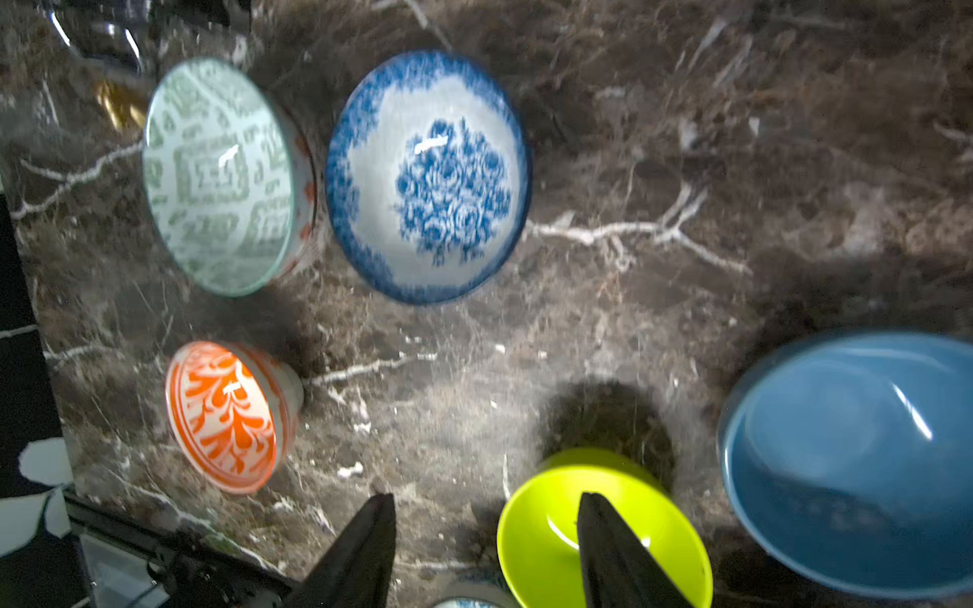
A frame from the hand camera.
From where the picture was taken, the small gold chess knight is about 26.2 cm away.
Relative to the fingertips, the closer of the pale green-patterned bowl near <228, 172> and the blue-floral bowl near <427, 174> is the blue-floral bowl.
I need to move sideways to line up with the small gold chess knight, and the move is 27.7 cm to the left.
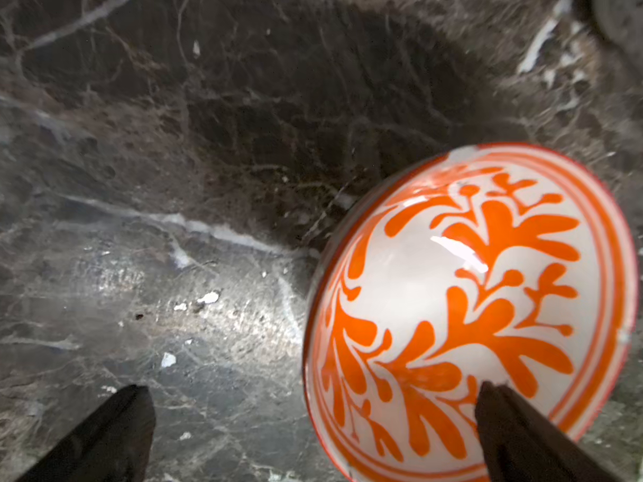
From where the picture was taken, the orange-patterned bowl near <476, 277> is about 15.3 cm away.
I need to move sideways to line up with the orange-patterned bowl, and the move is 7.0 cm to the right.
